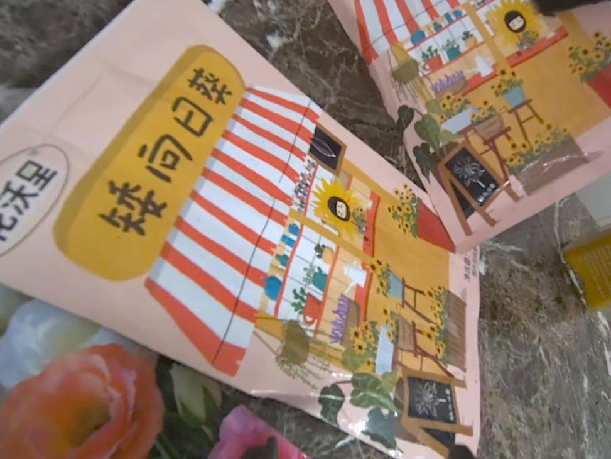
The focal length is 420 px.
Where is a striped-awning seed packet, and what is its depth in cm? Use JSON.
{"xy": [171, 198], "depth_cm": 12.2}
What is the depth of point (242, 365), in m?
0.117
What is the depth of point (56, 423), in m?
0.089
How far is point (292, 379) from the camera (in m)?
0.125
